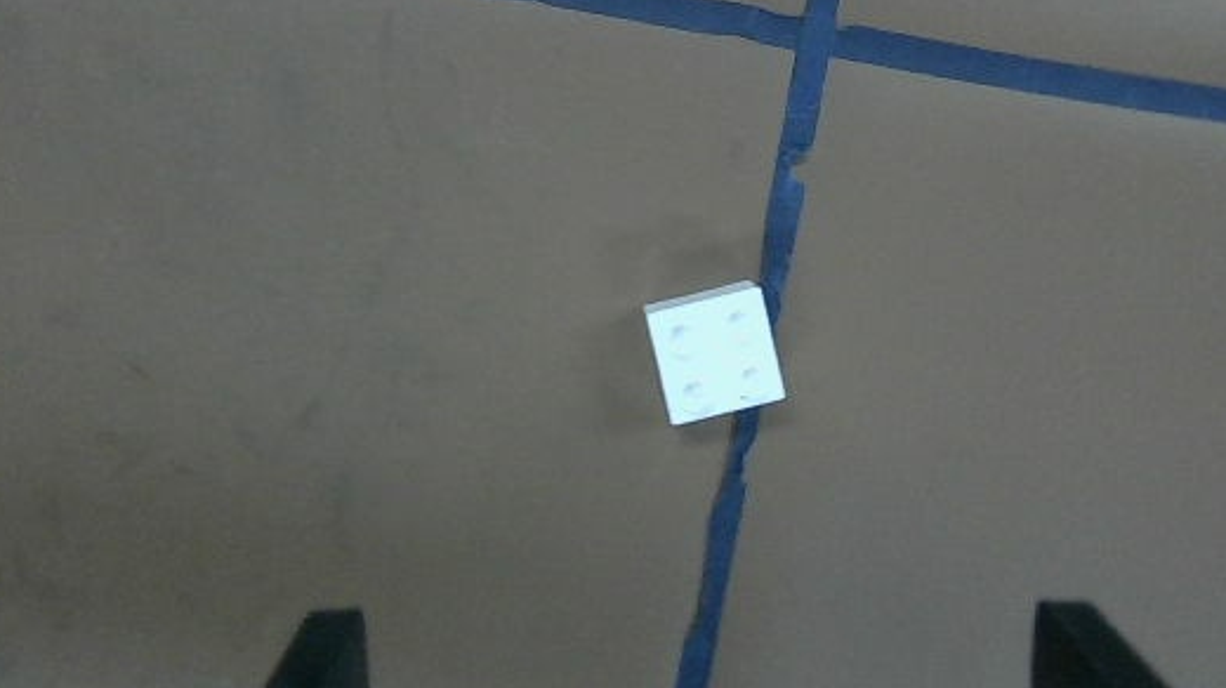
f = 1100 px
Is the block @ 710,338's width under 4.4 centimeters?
Yes.
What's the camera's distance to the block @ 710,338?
Relative to the camera, the block @ 710,338 sits at a depth of 11.6 inches.
